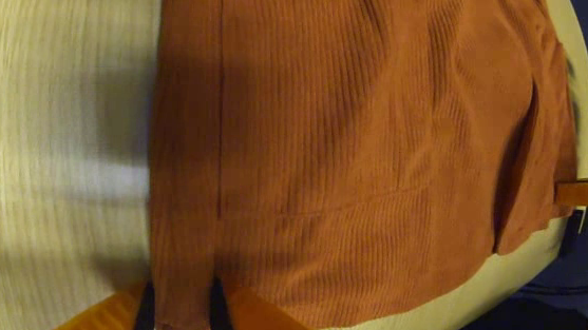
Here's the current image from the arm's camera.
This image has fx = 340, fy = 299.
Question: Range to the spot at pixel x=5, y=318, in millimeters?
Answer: Close to 111 mm.

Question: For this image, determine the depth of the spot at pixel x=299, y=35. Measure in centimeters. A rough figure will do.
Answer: It's roughly 15 cm from the lens.

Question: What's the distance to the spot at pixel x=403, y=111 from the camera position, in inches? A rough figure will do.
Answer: Close to 7 in.

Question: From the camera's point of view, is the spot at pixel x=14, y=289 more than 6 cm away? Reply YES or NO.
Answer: YES.

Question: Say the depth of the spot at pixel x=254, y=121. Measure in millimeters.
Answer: 145 mm or so.

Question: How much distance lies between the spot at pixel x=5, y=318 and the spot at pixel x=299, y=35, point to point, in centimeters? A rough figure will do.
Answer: Just about 23 cm.

